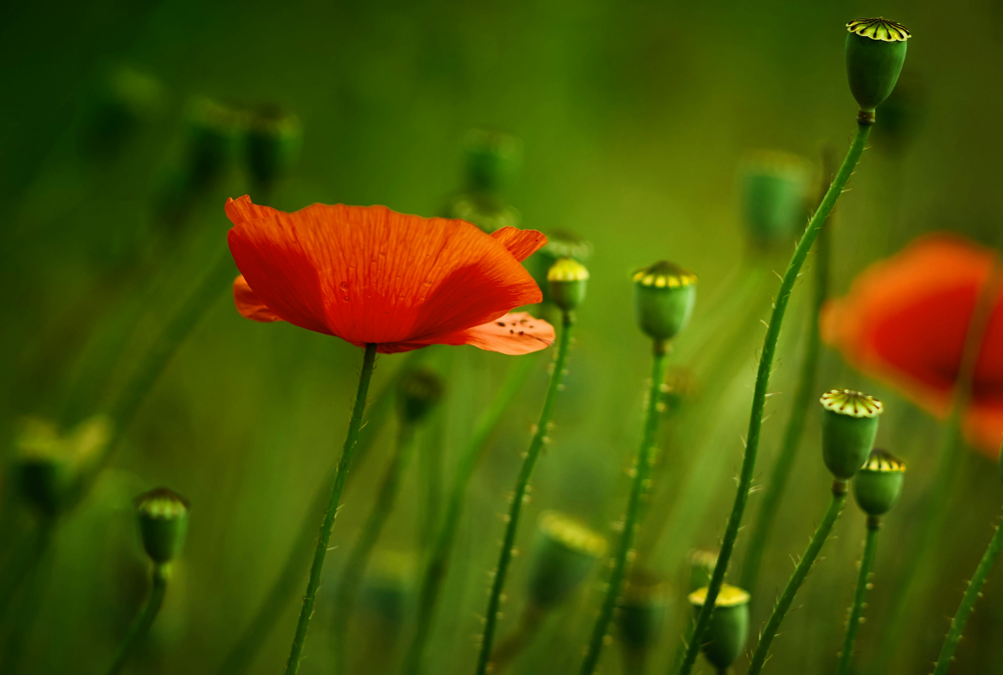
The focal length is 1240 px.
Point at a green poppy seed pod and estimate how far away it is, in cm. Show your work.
Position in the image: (874, 60)
Endpoints: (866, 120), (880, 17)
Span in the image = sqrt((880 - 866)^2 + (120 - 17)^2) = 104 px
True span ≈ 1.6 cm
Depth = focal length * true span / span in the image = 1240 * 1.6 / 104 = 19.1 cm
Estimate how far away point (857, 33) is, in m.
0.194
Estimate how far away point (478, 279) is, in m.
0.200
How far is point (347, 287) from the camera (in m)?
0.199
